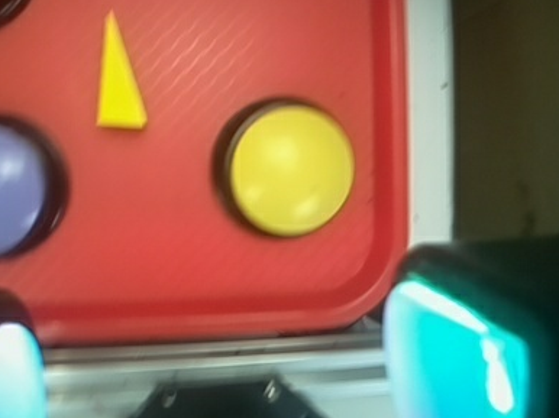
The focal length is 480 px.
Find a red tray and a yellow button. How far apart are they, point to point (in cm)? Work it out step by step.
Red tray: at (145, 259), depth ≈ 29.3 cm
Yellow button: at (290, 165), depth ≈ 27.3 cm
Gap in the image plane ≈ 10.4 cm
Depth gap = 29.3 - 27.3 = 2.0 cm
Straight-line distance = √(gap in the image plane² + depth gap²) = √(10.4² + 2.0²) = 10.6 cm
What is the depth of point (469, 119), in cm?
32.2
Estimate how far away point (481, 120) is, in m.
0.319
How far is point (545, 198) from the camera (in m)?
0.291
